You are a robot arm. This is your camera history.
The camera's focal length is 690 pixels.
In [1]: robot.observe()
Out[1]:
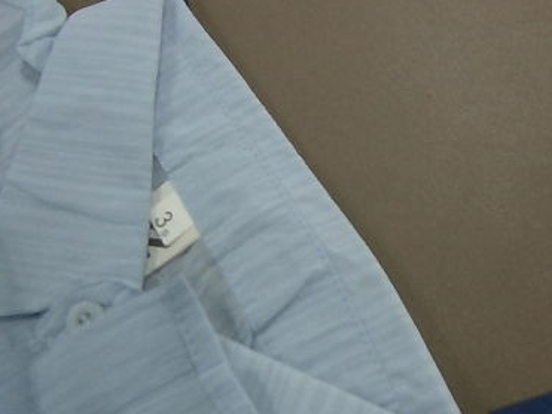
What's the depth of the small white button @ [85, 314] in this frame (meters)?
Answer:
0.221
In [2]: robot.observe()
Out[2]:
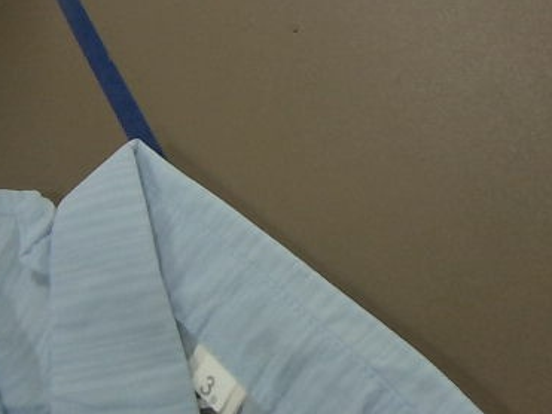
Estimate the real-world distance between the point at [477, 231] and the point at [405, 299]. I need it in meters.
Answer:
0.030
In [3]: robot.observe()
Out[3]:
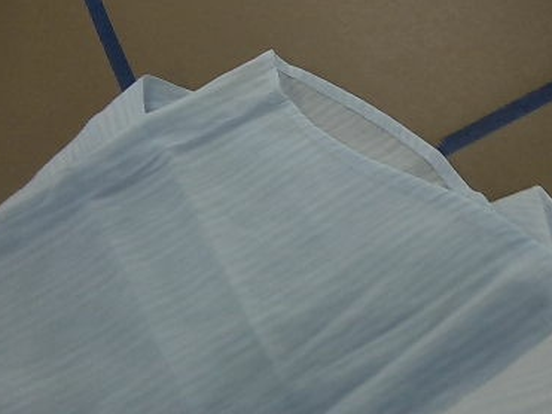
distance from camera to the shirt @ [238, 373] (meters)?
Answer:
0.333
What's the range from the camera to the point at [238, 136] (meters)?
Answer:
0.376
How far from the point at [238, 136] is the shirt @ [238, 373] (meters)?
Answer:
0.124
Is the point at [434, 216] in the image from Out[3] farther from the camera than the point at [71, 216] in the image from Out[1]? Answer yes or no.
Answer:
Yes.
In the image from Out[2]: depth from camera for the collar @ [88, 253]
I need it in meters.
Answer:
0.259
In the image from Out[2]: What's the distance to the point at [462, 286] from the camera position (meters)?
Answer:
0.203
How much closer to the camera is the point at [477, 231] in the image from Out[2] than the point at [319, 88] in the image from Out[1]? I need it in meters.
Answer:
0.038
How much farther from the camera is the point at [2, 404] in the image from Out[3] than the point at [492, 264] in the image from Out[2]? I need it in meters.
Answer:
0.157
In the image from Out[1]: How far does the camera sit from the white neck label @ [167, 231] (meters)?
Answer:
0.228
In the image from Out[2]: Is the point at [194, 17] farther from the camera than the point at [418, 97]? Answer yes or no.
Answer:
Yes.
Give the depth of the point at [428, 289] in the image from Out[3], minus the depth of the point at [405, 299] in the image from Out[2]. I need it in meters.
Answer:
0.114
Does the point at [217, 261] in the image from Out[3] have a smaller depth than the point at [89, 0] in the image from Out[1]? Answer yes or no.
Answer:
No.
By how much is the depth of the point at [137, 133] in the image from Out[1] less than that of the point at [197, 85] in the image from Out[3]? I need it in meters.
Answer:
0.154
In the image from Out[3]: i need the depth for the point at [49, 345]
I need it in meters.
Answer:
0.362
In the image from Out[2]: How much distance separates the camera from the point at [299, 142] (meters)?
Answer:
0.246
